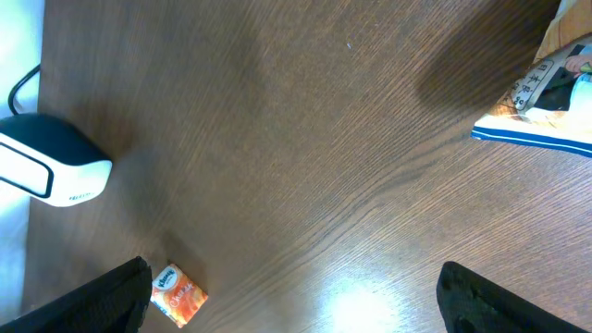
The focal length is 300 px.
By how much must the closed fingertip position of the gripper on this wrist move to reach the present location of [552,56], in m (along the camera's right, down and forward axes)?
(0.132, -0.090, 0.056)

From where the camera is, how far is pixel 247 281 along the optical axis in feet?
1.32

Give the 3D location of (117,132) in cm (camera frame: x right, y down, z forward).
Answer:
(-22.5, -4.2, 38.3)

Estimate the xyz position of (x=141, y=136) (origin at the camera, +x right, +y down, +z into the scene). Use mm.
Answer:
(-186, -36, 367)

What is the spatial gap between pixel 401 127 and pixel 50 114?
0.47 meters

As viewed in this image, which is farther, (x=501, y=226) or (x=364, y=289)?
(x=364, y=289)

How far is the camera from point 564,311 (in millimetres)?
254

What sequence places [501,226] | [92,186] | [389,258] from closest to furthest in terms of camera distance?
[501,226] < [389,258] < [92,186]

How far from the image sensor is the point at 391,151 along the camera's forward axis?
0.26 m

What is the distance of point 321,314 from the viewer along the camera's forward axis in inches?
14.67

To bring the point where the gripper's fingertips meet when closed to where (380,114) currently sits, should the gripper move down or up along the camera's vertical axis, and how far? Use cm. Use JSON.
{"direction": "up", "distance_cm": 7.7}

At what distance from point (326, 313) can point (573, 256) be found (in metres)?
0.25

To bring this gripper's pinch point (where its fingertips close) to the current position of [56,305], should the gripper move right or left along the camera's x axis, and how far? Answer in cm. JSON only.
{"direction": "left", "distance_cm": 5.0}

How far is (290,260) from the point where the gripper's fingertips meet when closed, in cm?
27.1

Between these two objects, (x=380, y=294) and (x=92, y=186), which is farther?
(x=92, y=186)

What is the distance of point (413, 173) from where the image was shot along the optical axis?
10.06 inches

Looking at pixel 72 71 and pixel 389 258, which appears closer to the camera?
pixel 389 258

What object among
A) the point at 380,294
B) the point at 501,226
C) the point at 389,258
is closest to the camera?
the point at 501,226

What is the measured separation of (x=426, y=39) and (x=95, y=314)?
23.6 centimetres

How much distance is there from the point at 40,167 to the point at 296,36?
1.130 ft

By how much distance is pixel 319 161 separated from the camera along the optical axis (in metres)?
0.29

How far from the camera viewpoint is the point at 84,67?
0.36 metres

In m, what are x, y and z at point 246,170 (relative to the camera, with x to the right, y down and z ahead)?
(-0.050, 0.005, 0.324)

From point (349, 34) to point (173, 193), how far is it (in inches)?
11.35

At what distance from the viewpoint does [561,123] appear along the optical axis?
154mm

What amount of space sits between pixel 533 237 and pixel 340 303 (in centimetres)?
20.7

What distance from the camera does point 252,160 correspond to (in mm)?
316
